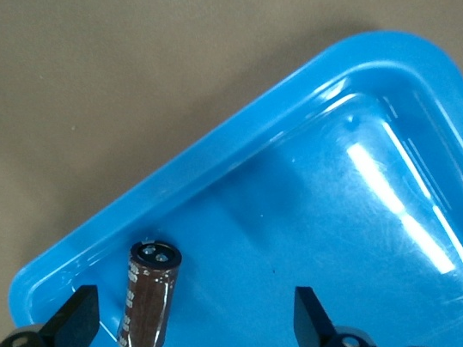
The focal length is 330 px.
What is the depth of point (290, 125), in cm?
16.3
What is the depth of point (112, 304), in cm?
21.7
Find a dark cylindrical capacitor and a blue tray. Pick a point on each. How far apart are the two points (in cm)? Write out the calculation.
Dark cylindrical capacitor: pixel (155, 260), depth ~ 18.2 cm
Blue tray: pixel (344, 187), depth ~ 17.4 cm
Gap across the image ~ 10.8 cm
Depth gap = 18.2 - 17.4 = 0.8 cm
Distance = sqrt(gap across the image**2 + depth gap**2) = sqrt(10.8**2 + 0.8**2) = 10.8 cm
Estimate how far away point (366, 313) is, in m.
0.192
